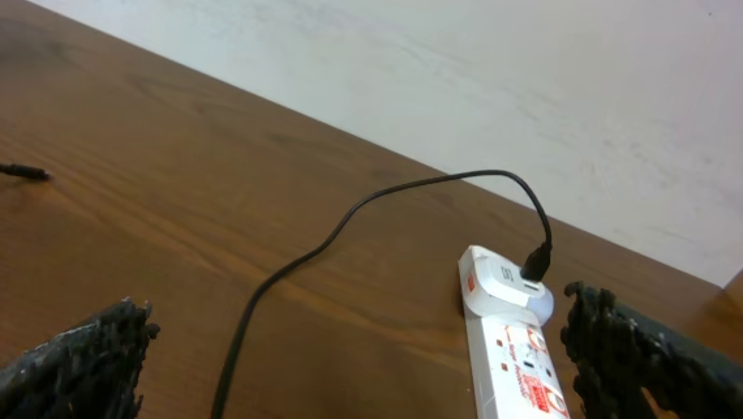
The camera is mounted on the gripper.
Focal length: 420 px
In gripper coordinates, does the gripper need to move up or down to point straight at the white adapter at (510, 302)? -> down
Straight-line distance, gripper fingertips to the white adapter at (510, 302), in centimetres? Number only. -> 28.1
